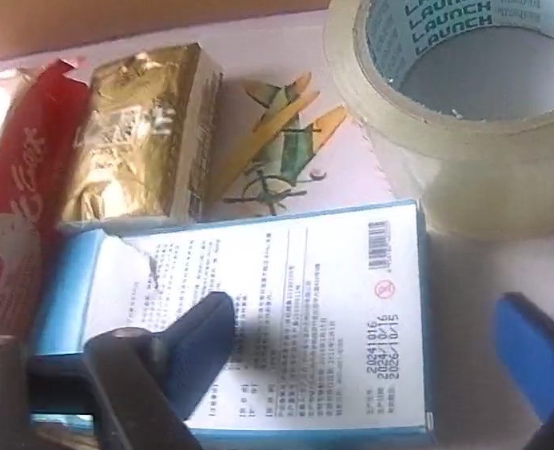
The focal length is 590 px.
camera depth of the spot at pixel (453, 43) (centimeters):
22.0
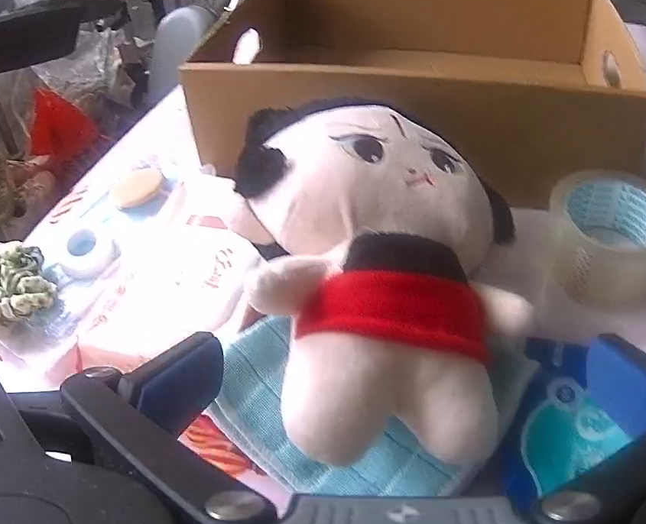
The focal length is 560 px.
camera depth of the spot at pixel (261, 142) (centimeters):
33.3
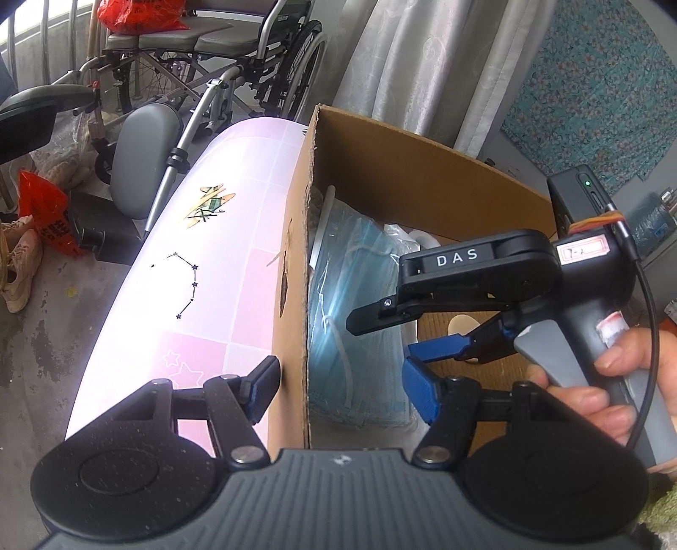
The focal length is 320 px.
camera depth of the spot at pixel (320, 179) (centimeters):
32.0
